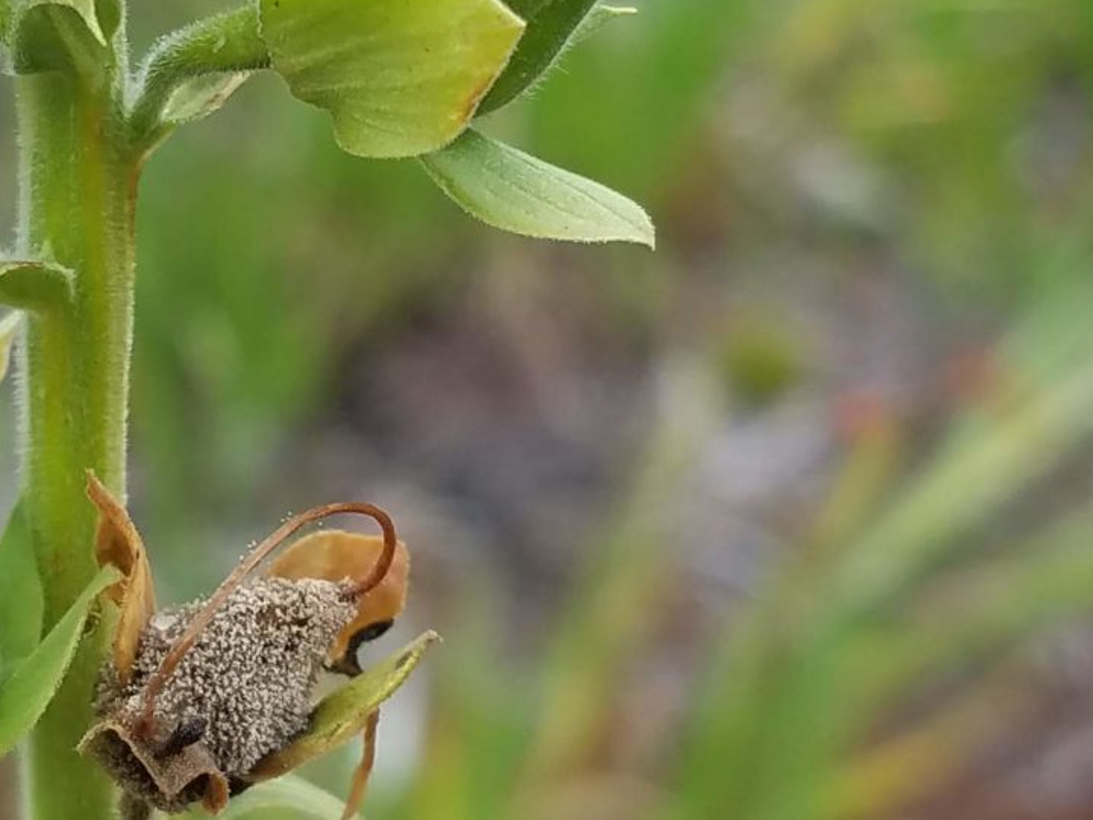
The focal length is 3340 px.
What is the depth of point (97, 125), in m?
0.147
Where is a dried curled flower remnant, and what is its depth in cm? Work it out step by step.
Pixel: (244, 660)
Endpoints: (109, 769), (396, 531)
Size in pixels = sqrt((396 - 109)^2 + (769 - 531)^2) = 373 px
True size: about 1.6 cm
Distance from the camera = focal length * true size / size in pixels = 3340 * 1.6 / 373 = 14.3 cm
